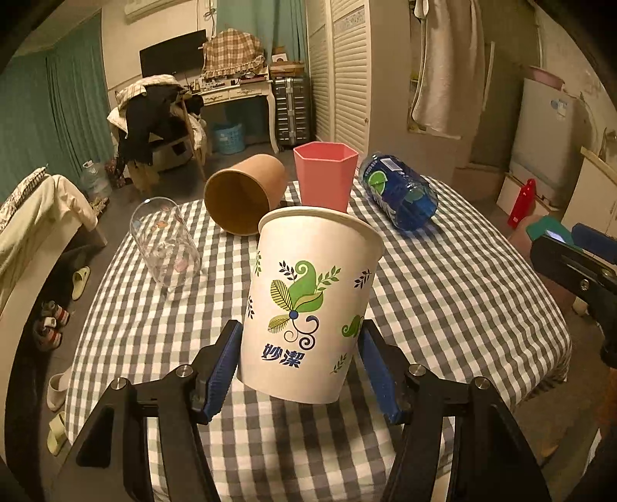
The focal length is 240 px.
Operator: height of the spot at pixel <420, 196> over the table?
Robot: Roughly 48 mm
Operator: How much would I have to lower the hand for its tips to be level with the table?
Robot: Roughly 51 mm
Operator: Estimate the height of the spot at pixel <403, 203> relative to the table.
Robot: Roughly 40 mm
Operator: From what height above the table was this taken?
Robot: Roughly 167 mm
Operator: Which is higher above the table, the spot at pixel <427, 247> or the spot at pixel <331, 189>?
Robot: The spot at pixel <331, 189>
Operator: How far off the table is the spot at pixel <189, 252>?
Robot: Roughly 25 mm
